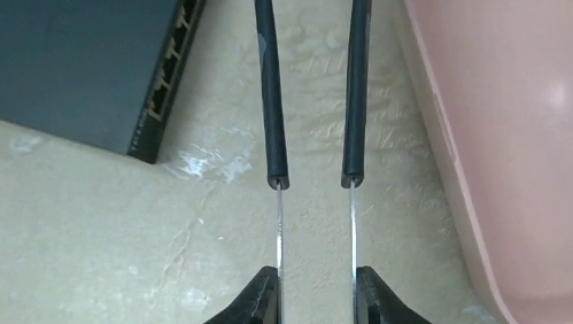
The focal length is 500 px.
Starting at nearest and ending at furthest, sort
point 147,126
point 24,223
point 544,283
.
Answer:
point 544,283, point 147,126, point 24,223

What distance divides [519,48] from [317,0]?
0.093m

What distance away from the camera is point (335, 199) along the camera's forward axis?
220 mm

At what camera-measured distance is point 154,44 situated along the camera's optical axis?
0.723 feet

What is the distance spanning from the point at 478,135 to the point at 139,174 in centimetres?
15.4

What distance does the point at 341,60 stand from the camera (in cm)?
23.1

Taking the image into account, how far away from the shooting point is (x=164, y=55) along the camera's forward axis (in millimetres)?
221

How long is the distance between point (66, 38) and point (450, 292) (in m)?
0.199

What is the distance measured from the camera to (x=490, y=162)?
0.206 metres

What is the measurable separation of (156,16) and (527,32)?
16.0 cm

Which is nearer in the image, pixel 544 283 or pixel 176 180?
pixel 544 283

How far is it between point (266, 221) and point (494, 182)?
0.327ft

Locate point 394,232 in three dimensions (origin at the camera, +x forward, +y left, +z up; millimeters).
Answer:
(212, -47, -31)

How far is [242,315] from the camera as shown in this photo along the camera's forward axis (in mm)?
103

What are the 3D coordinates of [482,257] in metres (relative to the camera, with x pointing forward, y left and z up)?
(0.163, -0.067, -0.032)

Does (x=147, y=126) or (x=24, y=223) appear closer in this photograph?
(x=147, y=126)

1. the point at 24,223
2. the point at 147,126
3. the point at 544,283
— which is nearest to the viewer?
the point at 544,283

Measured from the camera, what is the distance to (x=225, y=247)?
0.224m

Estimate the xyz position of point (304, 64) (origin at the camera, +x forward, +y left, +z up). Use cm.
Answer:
(23.4, -0.9, 4.4)

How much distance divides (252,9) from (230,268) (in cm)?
12.1

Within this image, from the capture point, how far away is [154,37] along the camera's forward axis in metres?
0.221

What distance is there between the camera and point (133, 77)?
21.9 cm

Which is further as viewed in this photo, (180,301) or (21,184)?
(21,184)
